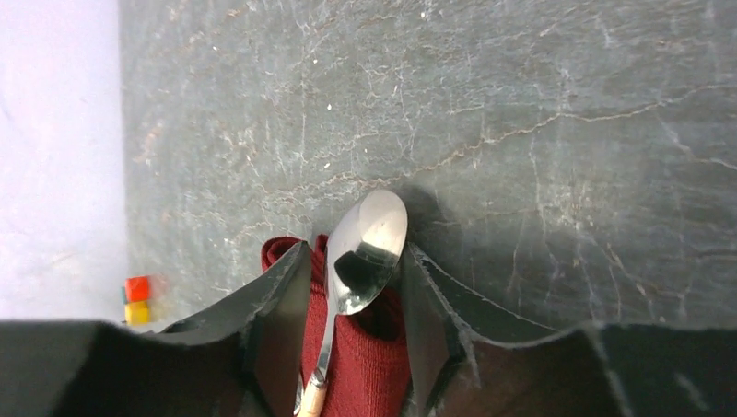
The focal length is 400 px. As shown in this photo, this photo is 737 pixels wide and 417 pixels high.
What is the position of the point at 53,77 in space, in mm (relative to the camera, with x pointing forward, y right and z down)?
(617, -503, -209)

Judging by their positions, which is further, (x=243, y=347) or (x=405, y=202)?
(x=405, y=202)

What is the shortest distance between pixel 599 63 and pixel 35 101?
78.9cm

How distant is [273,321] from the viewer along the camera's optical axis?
0.080 meters

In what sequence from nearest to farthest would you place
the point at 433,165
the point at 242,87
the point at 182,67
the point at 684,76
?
1. the point at 684,76
2. the point at 433,165
3. the point at 242,87
4. the point at 182,67

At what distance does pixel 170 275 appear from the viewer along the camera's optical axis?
45.3 cm

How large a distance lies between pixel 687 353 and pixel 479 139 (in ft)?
0.328

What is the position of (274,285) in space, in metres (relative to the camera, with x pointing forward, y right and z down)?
(0.099, -0.023, 0.019)

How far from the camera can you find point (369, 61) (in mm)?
164

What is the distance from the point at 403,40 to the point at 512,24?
4.5cm

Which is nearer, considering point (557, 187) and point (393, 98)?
point (557, 187)

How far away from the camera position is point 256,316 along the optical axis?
0.261ft

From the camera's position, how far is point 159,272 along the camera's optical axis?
0.491 meters

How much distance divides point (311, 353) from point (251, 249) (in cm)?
11.2

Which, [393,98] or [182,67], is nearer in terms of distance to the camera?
[393,98]

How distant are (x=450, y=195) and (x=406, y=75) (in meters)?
0.049

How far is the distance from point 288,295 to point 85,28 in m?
0.752

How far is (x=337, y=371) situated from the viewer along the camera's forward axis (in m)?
0.164

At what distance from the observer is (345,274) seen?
0.480ft

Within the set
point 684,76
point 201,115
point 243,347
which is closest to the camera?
point 243,347

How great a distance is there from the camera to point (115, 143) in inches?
27.36

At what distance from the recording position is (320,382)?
0.174m

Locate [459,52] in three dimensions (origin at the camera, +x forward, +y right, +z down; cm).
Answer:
(13.0, 3.0, -5.1)
